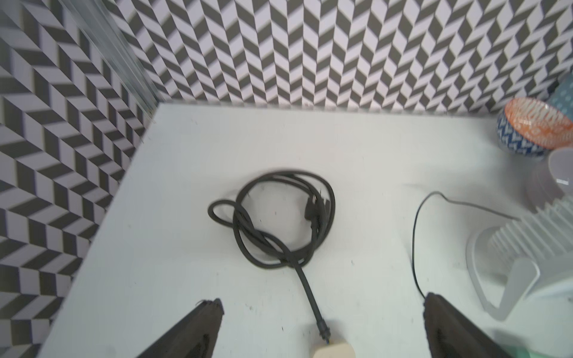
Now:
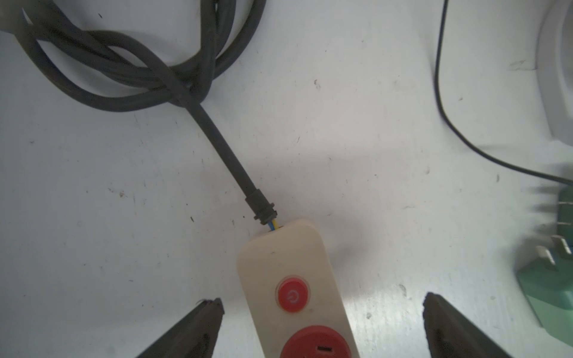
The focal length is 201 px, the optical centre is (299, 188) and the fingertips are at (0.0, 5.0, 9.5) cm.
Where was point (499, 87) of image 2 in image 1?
[448, 276]
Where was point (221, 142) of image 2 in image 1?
[308, 288]
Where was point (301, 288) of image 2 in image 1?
out of view
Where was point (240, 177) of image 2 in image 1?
[314, 309]
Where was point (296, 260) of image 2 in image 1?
out of view
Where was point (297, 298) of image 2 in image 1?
out of view
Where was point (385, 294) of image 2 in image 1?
out of view
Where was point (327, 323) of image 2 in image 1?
out of view
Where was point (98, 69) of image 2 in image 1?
[260, 248]
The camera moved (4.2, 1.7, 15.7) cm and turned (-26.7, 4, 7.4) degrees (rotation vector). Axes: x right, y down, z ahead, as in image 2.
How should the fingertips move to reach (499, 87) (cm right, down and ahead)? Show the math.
Same point in image 1: (448, 276)
Lens distortion: small
Without the rotation = (448, 276) rotated by (26.7, -4, -7.4) degrees = (422, 159)
Disparity in x = 422 - 499 = -77 px
Pixels from centre = 422 - 299 = 123 px
Depth = (focal length * move right - pixels from centre * move ahead) / disparity = (201 * 4.2 - 123 * 15.7) / (-77) = (844.2 - 1931.1) / (-77) = -1086.9 / (-77) = 14.1 cm
Right of the camera: about 14.0 cm
Down from the camera: about -6.8 cm
From the fingertips = (right, down, depth) - fingertips = (14.0, -6.8, 14.1) - (0.0, 5.0, 9.5) = (14.0, -11.8, 4.6) cm
Would closing now pinch that exact spot? no
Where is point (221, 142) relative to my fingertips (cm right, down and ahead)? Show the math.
Same point in image 1: (308, 288)
Lens distortion: small
Without the rotation = (308, 288) rotated by (26.7, -4, -7.4) degrees = (299, 186)
Disparity in x = 299 - 221 = 78 px
Pixels from centre = 299 - 299 = 0 px
Depth = (focal length * move right - pixels from centre * move ahead) / disparity = (201 * 4.2 - 0 * 15.7) / 78 = (844.2 - 0) / 78 = 844.2 / 78 = 10.8 cm
Right of the camera: about -4.2 cm
Down from the camera: about -2.3 cm
From the fingertips = (right, down, depth) - fingertips = (-4.2, -2.3, 10.8) - (0.0, 5.0, 9.5) = (-4.2, -7.3, 1.3) cm
Would closing now pinch that exact spot? no
